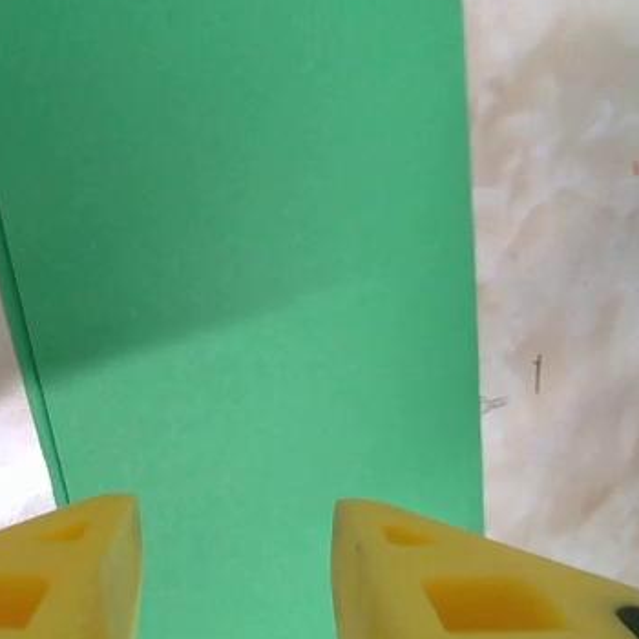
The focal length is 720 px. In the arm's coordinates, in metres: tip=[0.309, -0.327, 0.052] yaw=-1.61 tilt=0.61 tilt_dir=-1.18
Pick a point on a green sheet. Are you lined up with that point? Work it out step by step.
Green sheet: pixel (218, 148)
Spot straight below the gripper: (138, 440)
Gap right in the picture ≈ 0.014 m
Gap up in the picture ≈ 0.048 m
Picture right, in the arm's axes = (cos(yaw), sin(yaw)) = (cos(-1.61), sin(-1.61)) = (-0.039, -0.999)
Picture up, in the arm's axes = (-sin(yaw), cos(yaw)) = (0.999, -0.039)
Move = gap right · picture right + gap up · picture up = 0.014 · (-0.039, -0.999) + 0.048 · (0.999, -0.039) = (0.047, -0.016) m
New position = tip + move = (0.309, -0.327) + (0.047, -0.016) = (0.356, -0.343) m
Distance to move = √(0.047² + (-0.016)²) = 0.050 m
Lined up (within 0.02 m)? 0.050 ≥ 0.02, so no
